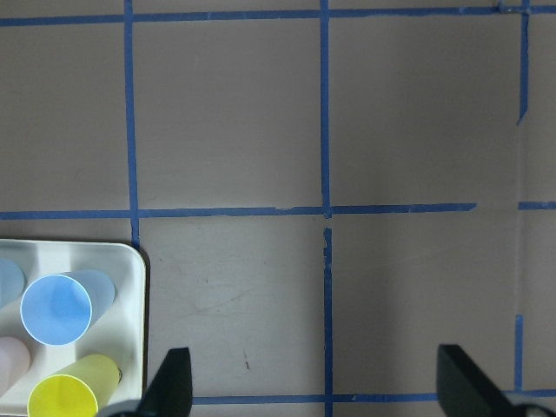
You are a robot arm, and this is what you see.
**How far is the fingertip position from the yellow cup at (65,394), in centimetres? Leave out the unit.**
43.1

